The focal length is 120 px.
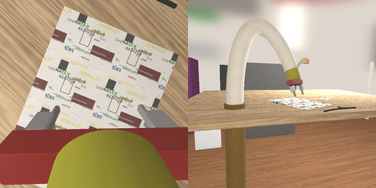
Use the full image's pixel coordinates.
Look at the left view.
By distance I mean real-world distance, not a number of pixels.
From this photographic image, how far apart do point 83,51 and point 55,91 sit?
81 mm

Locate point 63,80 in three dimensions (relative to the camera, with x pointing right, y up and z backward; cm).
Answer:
(-5.2, 2.3, -20.7)

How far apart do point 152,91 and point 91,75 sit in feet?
0.36

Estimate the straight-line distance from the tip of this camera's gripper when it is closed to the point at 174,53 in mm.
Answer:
163

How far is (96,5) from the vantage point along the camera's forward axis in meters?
0.21

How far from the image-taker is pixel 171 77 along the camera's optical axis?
211 mm

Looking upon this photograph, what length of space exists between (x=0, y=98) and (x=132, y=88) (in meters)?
0.22

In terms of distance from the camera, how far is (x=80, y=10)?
20.6 centimetres

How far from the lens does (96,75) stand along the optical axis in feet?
0.68

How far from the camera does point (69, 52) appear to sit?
206 millimetres

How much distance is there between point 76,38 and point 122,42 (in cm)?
7.6

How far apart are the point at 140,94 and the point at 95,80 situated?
3.11 inches

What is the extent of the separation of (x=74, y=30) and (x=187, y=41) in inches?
7.63

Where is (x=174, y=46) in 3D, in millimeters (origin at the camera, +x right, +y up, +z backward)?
(137, 82, -211)

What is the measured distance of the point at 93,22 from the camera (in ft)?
0.68

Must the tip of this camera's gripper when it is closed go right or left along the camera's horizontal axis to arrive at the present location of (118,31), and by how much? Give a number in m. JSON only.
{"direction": "right", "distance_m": 0.034}

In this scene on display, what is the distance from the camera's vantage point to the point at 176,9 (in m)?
0.21

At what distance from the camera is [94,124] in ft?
0.69

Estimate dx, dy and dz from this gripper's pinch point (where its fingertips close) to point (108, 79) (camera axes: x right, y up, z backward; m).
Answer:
(0.018, 0.043, -0.041)

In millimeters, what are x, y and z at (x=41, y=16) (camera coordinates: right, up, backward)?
(-87, 129, -204)

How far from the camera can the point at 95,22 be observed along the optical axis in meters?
0.21
